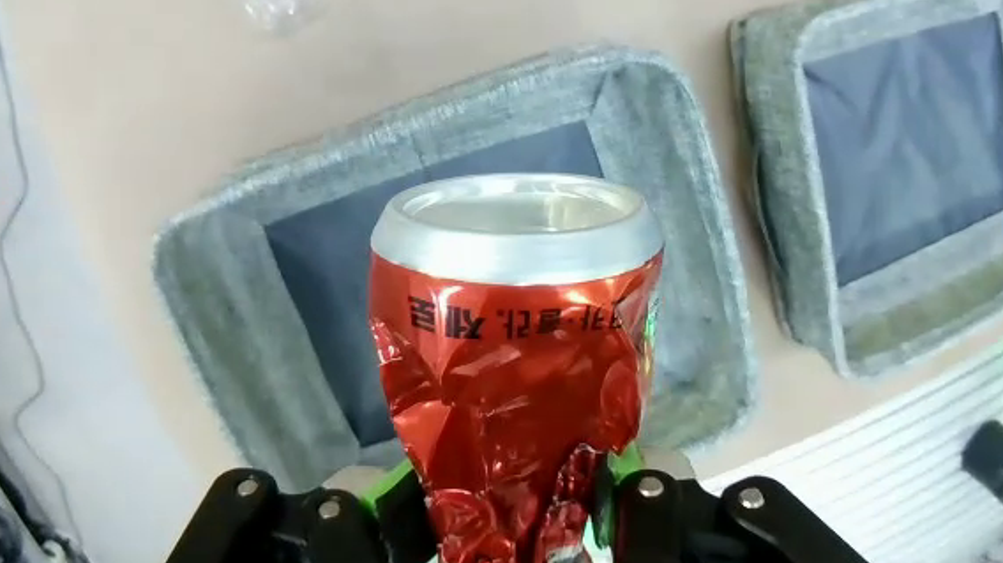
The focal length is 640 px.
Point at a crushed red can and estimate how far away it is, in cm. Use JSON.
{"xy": [514, 283], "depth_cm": 9.9}
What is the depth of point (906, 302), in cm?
40.1
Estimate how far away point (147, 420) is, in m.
1.407
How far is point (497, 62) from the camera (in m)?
0.361
